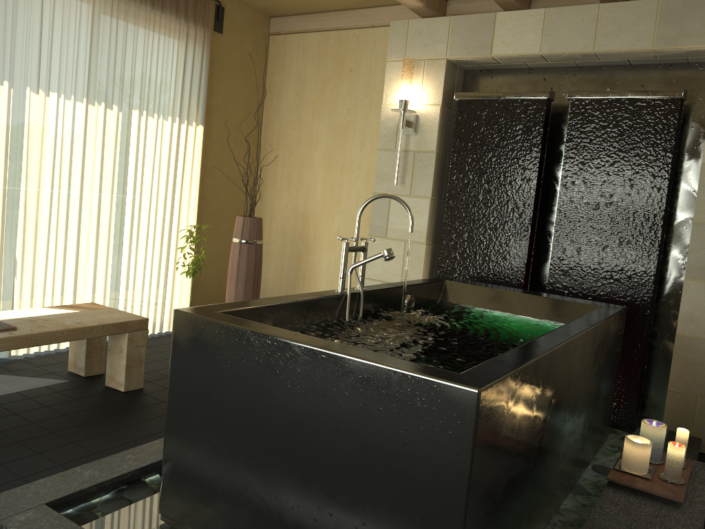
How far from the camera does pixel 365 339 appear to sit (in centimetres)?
235

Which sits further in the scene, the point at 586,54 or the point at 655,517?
the point at 586,54

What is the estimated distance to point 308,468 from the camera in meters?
1.72

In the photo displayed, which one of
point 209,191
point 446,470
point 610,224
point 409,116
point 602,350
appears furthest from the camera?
point 209,191

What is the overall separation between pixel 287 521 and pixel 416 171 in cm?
282

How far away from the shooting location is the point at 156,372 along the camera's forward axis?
3729mm

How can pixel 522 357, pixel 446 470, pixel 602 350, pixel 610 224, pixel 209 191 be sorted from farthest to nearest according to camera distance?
pixel 209 191 > pixel 610 224 > pixel 602 350 > pixel 522 357 > pixel 446 470

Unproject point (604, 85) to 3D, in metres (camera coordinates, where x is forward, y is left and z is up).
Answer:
(3.79, -1.57, 1.05)

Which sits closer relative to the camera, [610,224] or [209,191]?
[610,224]

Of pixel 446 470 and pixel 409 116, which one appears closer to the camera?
pixel 446 470

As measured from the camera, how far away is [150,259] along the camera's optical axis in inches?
177

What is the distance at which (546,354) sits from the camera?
1.92 meters

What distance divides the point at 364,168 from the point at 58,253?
226cm

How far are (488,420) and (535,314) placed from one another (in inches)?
73.6

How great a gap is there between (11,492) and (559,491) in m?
1.98

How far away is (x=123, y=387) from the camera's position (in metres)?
3.32

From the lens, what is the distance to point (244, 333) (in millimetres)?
1843

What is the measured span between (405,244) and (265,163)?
1.74 metres

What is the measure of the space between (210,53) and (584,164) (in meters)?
2.92

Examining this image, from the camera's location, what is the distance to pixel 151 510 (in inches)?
84.6

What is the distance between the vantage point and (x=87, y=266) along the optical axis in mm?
4056

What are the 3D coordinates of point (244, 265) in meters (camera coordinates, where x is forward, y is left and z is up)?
(4.28, 0.76, -0.07)

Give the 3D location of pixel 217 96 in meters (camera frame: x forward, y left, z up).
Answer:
(4.86, 1.08, 1.27)
